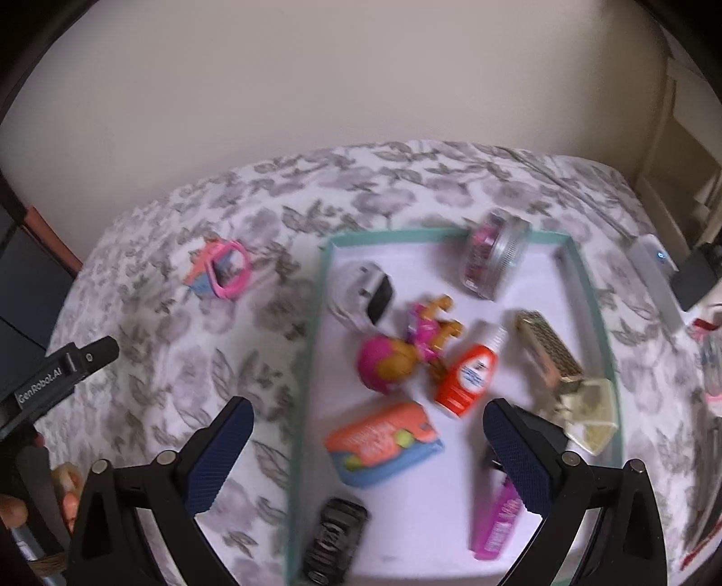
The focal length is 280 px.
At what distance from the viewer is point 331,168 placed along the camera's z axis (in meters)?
0.351

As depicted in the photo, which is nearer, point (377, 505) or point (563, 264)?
point (377, 505)

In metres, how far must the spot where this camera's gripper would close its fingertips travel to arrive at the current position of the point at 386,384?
0.044

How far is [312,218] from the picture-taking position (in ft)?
0.998

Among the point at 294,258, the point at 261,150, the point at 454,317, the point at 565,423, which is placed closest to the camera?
the point at 565,423

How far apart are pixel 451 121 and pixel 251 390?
437 mm

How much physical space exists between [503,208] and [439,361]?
19.5cm

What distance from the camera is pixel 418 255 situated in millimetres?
249

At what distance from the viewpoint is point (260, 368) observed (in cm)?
22.9

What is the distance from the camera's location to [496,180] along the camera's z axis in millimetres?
288

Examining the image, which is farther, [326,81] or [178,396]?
[326,81]

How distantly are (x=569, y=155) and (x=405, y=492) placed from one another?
0.525 metres

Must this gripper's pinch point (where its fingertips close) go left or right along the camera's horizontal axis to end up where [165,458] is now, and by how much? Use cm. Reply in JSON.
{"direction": "left", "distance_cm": 6.2}

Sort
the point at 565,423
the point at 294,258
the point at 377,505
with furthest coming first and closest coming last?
the point at 294,258
the point at 377,505
the point at 565,423

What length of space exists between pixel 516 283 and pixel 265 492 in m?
0.273

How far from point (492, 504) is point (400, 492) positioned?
66 millimetres

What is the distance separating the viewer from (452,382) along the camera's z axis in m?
0.172

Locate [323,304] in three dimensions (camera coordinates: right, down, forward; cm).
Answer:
(-3.5, -1.1, 22.7)

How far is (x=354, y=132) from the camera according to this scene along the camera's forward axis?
36.8 cm

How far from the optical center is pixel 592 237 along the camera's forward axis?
227 mm

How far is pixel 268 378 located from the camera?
223 millimetres

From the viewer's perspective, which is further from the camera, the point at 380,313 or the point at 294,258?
the point at 294,258

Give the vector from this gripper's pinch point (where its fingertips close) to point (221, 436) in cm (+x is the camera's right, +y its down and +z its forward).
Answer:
(-4.9, 0.3, -5.1)

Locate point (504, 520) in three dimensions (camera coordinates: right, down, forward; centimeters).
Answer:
(8.3, 12.2, 11.8)

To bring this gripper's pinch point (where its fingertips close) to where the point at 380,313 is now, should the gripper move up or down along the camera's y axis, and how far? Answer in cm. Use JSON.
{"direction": "up", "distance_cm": 4.0}

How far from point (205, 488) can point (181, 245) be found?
1.328 ft

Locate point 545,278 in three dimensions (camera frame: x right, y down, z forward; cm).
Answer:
(16.4, -3.6, 21.5)
